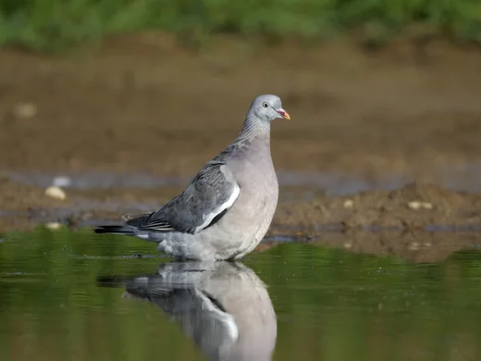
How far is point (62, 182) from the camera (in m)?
13.719
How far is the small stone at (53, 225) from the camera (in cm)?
1099.2
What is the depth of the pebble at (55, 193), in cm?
1221.1
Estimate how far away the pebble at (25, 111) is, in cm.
1593.8
